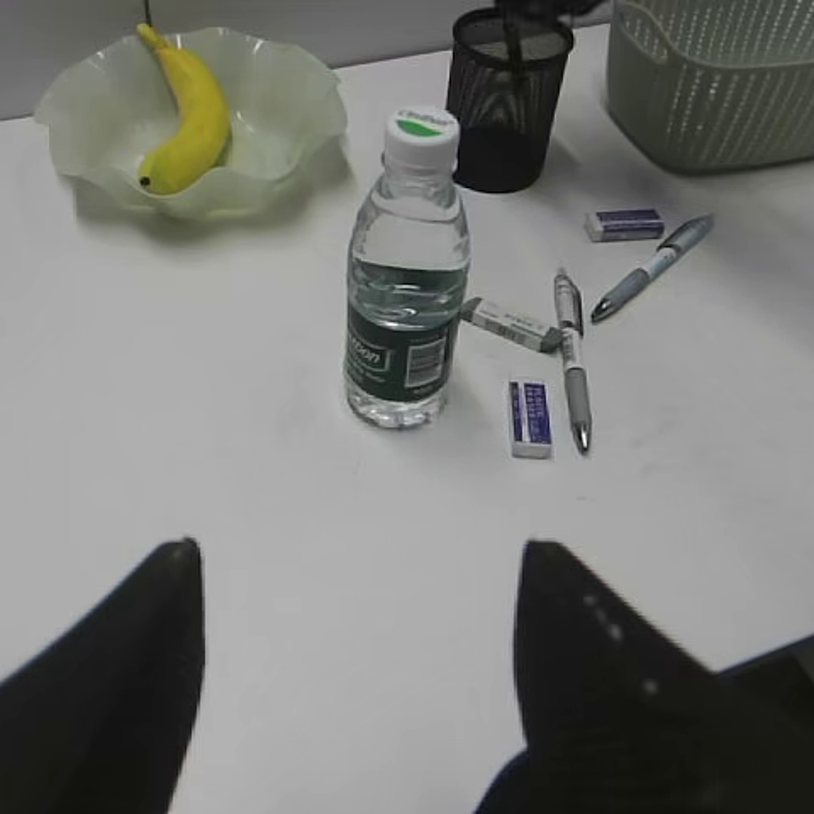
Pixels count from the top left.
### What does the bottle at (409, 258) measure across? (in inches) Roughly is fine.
2 inches

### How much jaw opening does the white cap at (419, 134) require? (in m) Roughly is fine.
0.03 metres

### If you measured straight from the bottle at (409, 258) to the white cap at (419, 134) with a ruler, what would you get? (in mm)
55 millimetres

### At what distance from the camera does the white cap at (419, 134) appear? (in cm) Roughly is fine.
34 centimetres

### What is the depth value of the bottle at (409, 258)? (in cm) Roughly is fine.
37 centimetres

